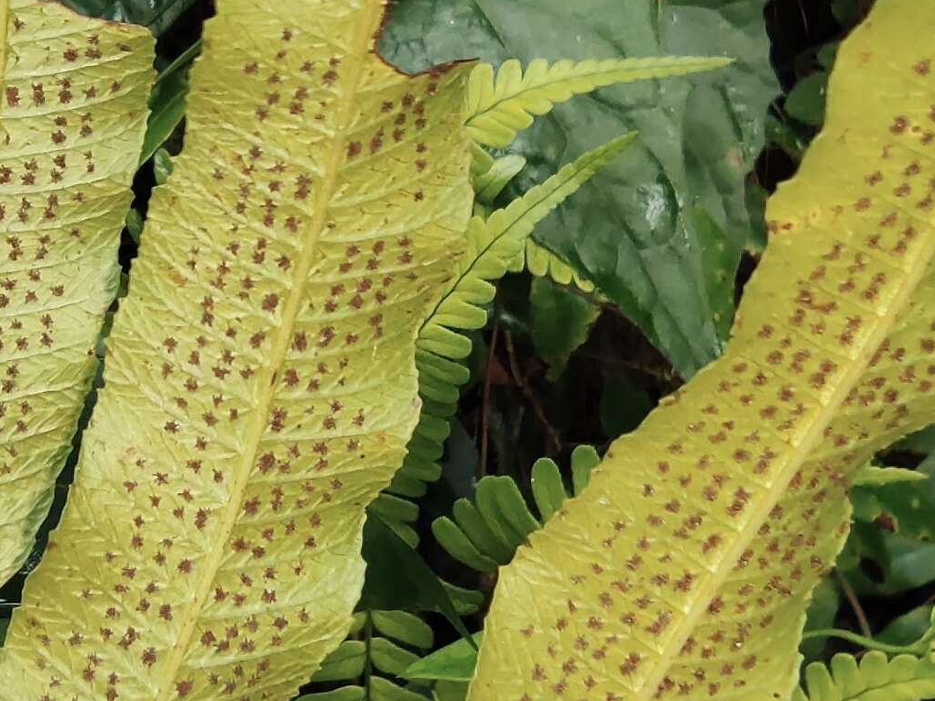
Determine whether the fern frond near (472, 309) is positioned farther from the camera than the dark green broad leaf near (600, 14).
Answer: No.
What's the range from the camera to the spot at pixel (72, 352) in centimetres?
Answer: ~14.3 cm.
What is the depth value of the spot at pixel (302, 421) in centimetres?
Answer: ~13.6 cm.
Report the depth value at the spot at pixel (371, 305). In centimetres, please.
Answer: ~13.4 cm.
